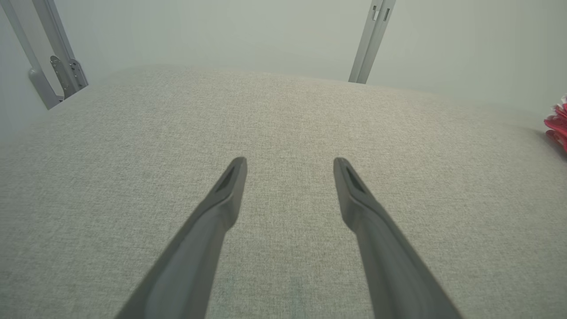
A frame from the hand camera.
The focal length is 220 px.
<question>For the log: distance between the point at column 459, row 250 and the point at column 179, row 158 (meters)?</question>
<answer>0.273m</answer>
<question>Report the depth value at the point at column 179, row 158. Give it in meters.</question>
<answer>0.217m</answer>
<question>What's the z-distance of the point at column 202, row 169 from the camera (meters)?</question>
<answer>0.210m</answer>
